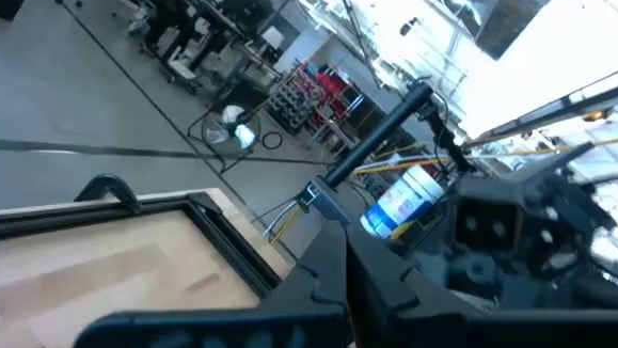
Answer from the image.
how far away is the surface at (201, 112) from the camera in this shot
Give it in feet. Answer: 13.0
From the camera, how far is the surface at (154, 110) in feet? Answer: 10.2
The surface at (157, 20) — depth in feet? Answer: 13.1
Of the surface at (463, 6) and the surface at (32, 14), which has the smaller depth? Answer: surface at (32, 14)
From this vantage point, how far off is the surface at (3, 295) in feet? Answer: 1.1
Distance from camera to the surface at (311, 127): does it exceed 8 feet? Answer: yes
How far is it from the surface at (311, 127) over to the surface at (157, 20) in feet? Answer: 7.6
